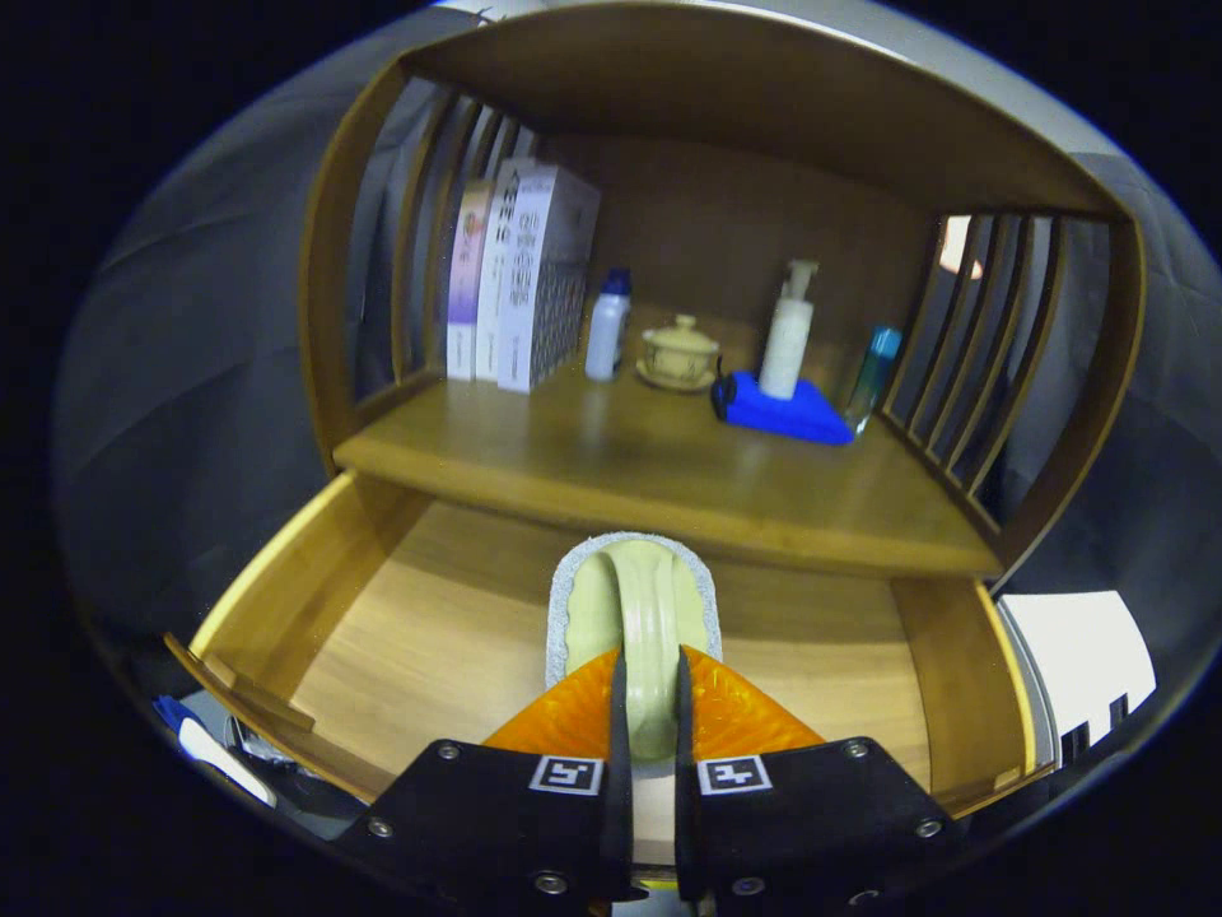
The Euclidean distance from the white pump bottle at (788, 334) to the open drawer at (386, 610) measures forty-nine centimetres.
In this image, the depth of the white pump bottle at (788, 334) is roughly forty-one centimetres.
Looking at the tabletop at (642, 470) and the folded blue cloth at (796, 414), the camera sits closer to the tabletop.
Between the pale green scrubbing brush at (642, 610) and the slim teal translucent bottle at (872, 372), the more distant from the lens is the slim teal translucent bottle.
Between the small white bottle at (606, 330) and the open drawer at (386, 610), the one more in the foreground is the open drawer.
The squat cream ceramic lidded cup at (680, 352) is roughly eight centimetres across.
